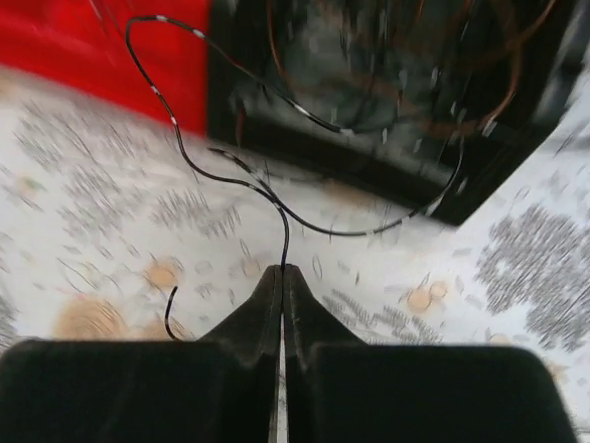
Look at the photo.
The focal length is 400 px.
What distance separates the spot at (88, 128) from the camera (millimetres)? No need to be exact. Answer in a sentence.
The estimated depth of the spot at (88, 128) from the camera is 210 millimetres.

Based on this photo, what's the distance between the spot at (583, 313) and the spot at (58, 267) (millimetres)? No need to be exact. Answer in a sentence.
The straight-line distance between the spot at (583, 313) and the spot at (58, 267) is 279 millimetres.

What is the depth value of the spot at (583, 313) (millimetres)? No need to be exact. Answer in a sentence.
In camera coordinates, the spot at (583, 313) has a depth of 204 millimetres.

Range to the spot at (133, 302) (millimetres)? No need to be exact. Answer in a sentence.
The camera sees the spot at (133, 302) at a depth of 212 millimetres.

